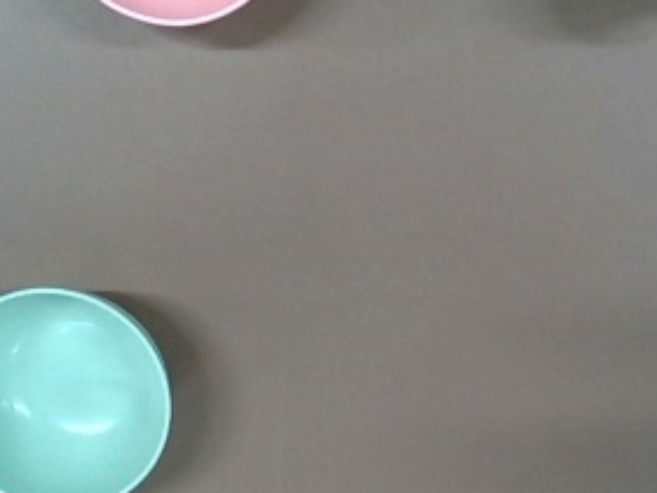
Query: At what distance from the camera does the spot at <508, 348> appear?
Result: Roughly 556 millimetres.
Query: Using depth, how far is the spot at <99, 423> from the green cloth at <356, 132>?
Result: I don't see any green cloth in this image.
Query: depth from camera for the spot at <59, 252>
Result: Somewhere near 563 millimetres.
